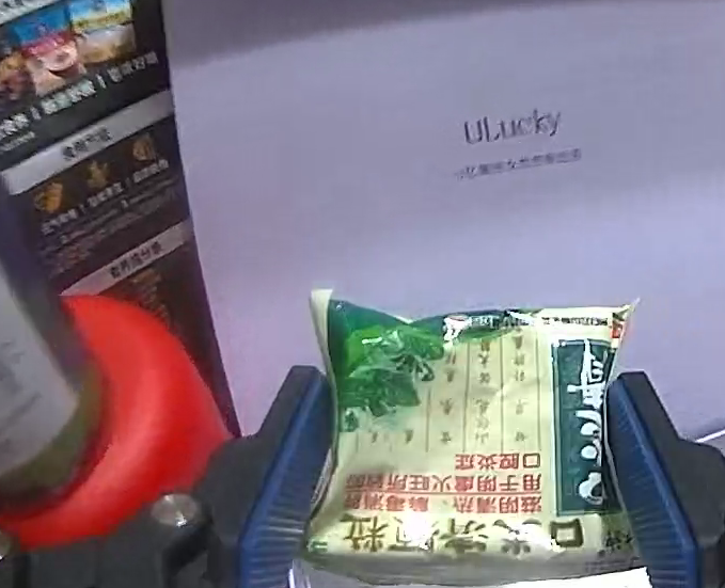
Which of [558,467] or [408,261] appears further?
[408,261]

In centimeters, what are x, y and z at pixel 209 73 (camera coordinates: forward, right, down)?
(20.6, -5.3, -7.2)

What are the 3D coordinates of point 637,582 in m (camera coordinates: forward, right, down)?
(0.249, 0.114, 0.130)

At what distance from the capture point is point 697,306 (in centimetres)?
22.7

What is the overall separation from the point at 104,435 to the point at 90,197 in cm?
9.3

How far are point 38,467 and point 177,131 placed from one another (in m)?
0.118

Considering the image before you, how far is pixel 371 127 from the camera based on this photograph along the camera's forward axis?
8.34 inches

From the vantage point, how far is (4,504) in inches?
5.63

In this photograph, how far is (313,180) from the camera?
0.700 feet

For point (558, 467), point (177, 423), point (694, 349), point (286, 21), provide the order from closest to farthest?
point (558, 467)
point (177, 423)
point (286, 21)
point (694, 349)

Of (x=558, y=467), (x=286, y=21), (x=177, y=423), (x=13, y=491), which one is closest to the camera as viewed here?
(x=558, y=467)

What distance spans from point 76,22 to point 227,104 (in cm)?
6.2

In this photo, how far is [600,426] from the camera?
0.112 meters

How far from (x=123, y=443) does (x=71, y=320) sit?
0.115ft

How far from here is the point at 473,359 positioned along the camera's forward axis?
12.1 centimetres

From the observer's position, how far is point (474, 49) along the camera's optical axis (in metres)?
0.210

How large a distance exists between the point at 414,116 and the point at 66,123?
119 millimetres

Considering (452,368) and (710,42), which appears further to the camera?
(710,42)

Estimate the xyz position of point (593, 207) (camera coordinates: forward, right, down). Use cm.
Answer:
(21.9, 8.1, -3.0)

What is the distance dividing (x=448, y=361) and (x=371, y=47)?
0.424 ft

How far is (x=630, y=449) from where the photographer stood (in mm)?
97

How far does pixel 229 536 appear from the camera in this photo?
0.080 m
